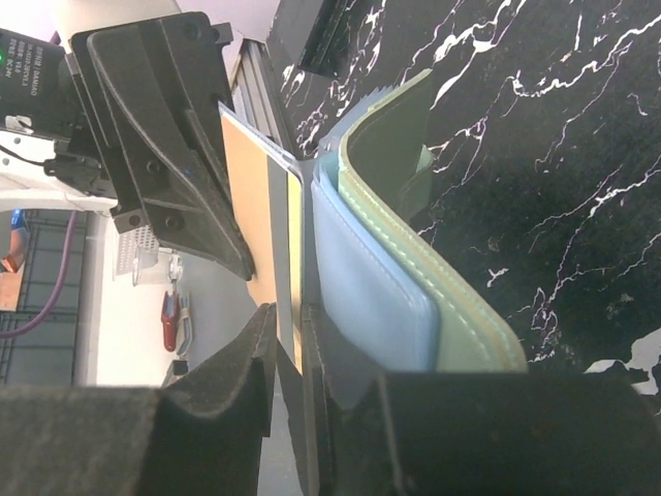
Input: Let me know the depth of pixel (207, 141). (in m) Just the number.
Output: 0.19
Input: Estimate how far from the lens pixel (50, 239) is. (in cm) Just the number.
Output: 246
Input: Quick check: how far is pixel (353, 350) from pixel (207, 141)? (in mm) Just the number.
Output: 127
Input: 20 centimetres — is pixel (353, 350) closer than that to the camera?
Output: Yes.
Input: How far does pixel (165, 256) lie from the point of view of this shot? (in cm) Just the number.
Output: 103
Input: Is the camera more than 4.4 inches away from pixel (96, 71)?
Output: Yes.
